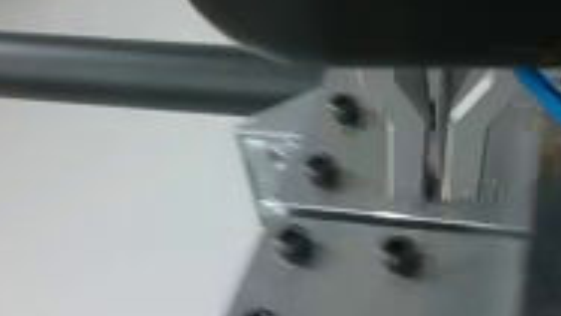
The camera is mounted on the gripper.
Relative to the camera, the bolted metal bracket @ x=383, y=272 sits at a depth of 24.0 centimeters.
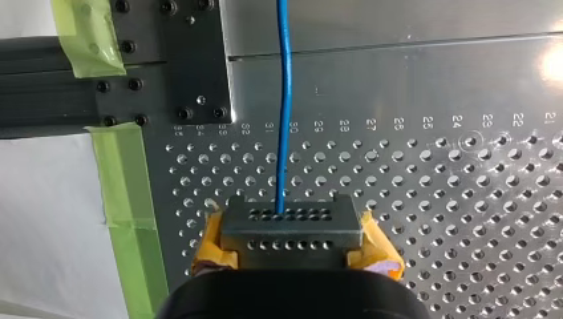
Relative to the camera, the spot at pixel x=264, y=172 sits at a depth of 33.2 centimeters.
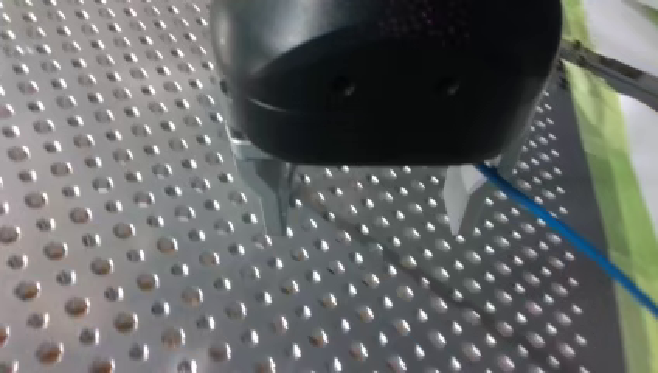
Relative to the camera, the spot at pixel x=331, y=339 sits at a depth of 22.1 centimeters.
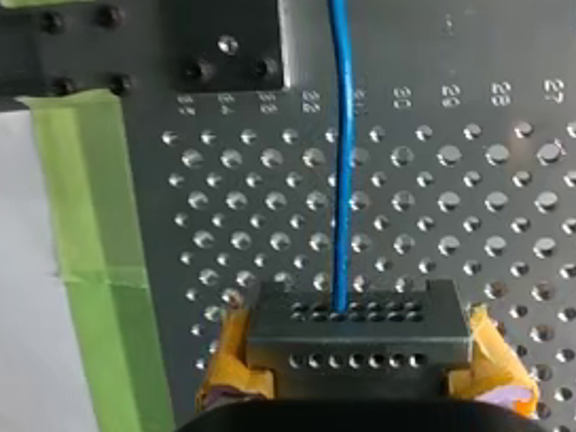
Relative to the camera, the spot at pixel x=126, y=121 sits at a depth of 31.2 centimeters.
